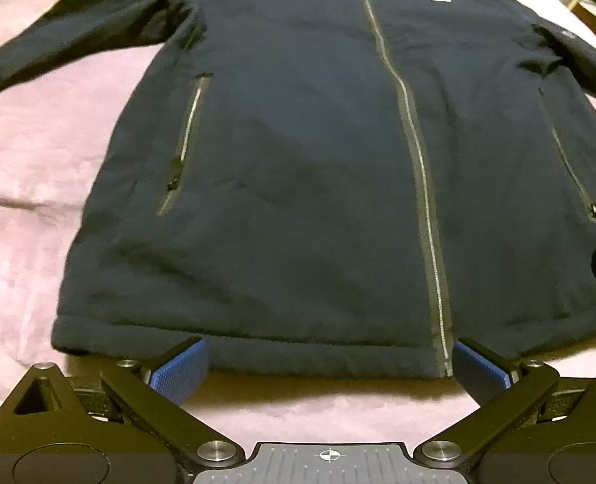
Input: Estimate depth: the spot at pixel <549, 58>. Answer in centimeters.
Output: 36.9 cm
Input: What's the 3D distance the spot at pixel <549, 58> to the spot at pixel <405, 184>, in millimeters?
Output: 333 mm
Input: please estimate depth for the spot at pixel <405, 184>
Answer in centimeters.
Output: 25.8 cm
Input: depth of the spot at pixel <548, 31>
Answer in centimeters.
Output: 38.4 cm
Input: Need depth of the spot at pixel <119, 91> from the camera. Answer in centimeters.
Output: 33.6 cm
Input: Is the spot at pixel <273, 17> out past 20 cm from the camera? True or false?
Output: true
